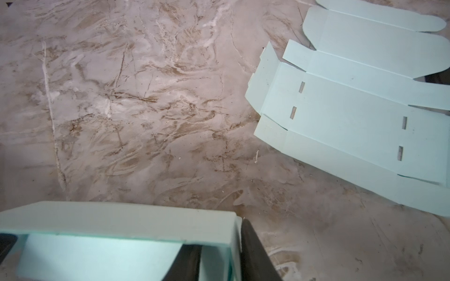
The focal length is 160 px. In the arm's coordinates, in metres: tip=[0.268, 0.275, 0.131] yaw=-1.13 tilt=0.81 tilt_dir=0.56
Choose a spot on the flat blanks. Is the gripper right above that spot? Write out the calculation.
Flat blanks: pixel (353, 114)
Where the gripper would land: (230, 212)
Offset right in the picture ≈ 0.181 m
Offset up in the picture ≈ 0.123 m
Picture right, in the arm's axes = (cos(yaw), sin(yaw)) = (cos(-1.13), sin(-1.13)) = (0.427, -0.904)
Picture up, in the arm's axes = (-sin(yaw), cos(yaw)) = (0.904, 0.427)
Move = offset right × picture right + offset up × picture up = 0.181 × (0.427, -0.904) + 0.123 × (0.904, 0.427) = (0.188, -0.111) m
Target = tip + move = (0.268, 0.275) + (0.188, -0.111) = (0.456, 0.164) m
Length of the move = √(0.188² + (-0.111)²) = 0.218 m
Lined up (within 0.02 m)? 0.218 ≥ 0.02, so no
